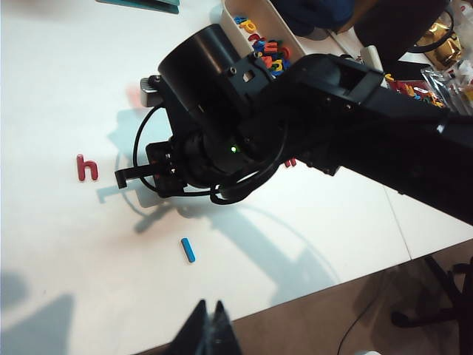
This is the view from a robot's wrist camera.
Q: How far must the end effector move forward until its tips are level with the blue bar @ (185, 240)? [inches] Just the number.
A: 10.4
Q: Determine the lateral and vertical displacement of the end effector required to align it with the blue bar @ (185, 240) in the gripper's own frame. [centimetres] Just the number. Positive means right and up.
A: (-6.6, -19.3)
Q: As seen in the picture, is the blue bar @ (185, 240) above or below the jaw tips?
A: above
